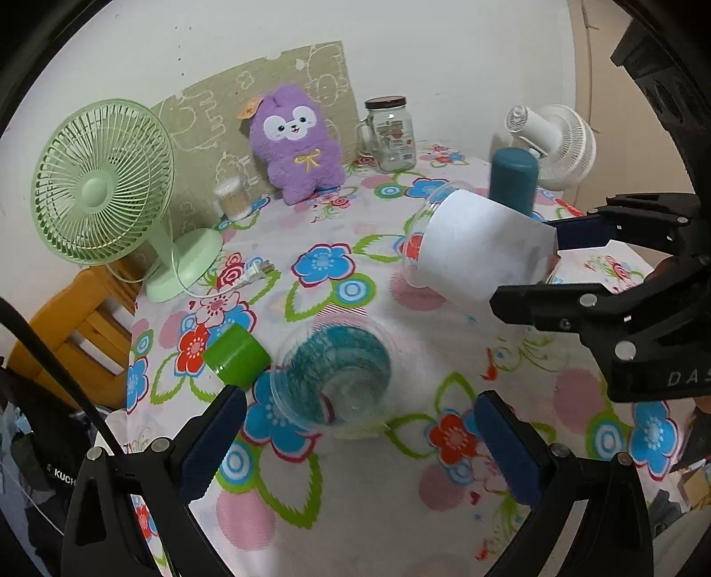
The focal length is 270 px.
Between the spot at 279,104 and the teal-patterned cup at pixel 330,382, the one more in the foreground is the teal-patterned cup at pixel 330,382.
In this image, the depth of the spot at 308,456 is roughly 19 centimetres.
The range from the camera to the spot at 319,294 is 29 centimetres.
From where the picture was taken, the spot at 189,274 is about 36 centimetres away.
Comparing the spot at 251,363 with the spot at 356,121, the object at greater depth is the spot at 356,121.
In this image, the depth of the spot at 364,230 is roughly 35 centimetres.
